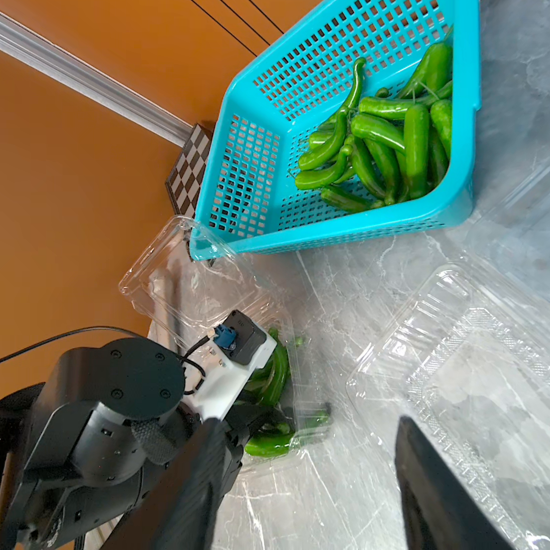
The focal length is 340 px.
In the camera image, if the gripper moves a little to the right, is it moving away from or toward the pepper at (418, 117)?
toward
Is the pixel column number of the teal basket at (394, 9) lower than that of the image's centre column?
no
